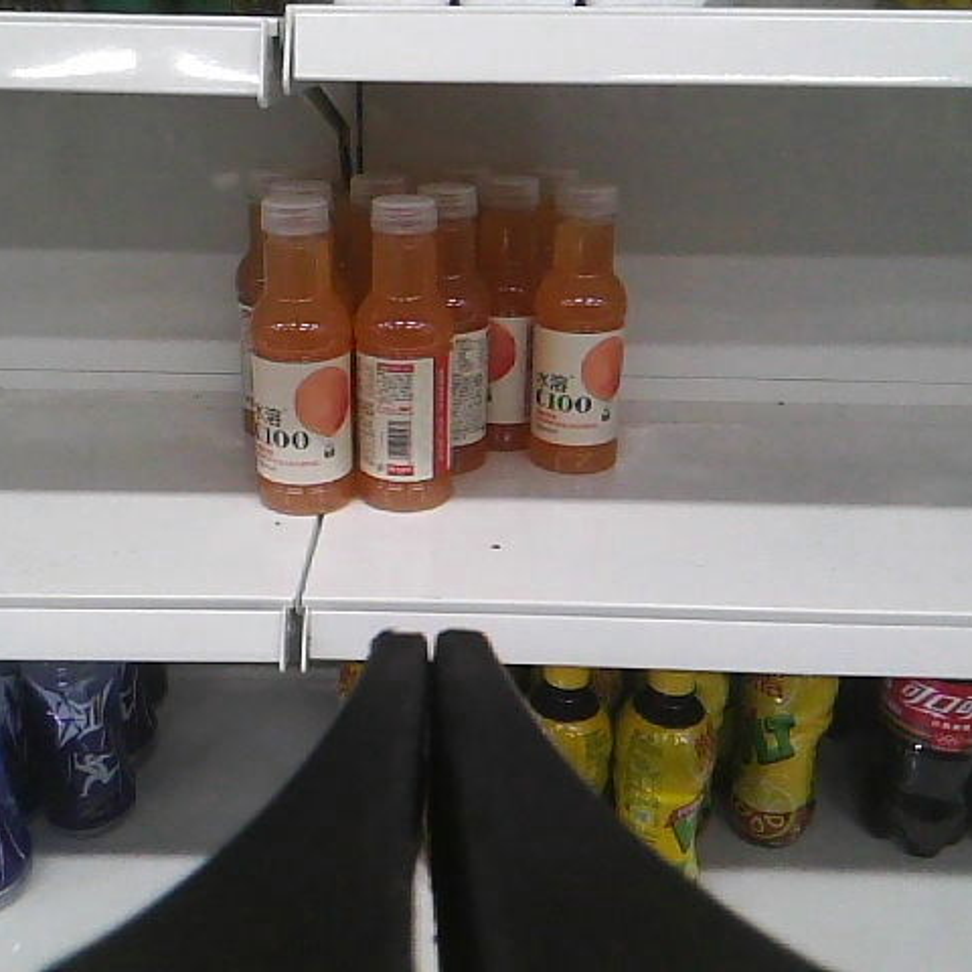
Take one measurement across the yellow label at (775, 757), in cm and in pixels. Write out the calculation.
Actual size ≈ 5.5 cm
Endpoints: (736, 753), (812, 762)
Size in the image = √((812 − 736)² + (762 − 753)²) = 77 px
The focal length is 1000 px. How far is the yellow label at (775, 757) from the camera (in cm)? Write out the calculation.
Distance from the camera = focal length × actual size / size in the image = 1000 × 5.5 / 77 = 71.4 cm
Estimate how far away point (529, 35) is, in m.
0.43
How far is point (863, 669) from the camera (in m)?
0.55
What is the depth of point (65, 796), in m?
0.77
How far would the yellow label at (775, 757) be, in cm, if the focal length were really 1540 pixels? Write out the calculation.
Distance from the camera = focal length × actual size / size in the image = 1540 × 5.5 / 77 = 110.0 cm
